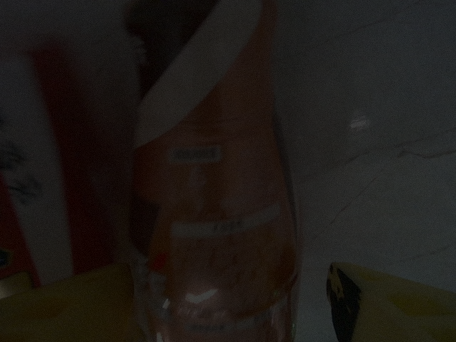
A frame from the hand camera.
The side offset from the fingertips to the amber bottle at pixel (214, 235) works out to 0.4cm left.
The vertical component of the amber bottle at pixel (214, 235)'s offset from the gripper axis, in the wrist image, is 2.9cm up.
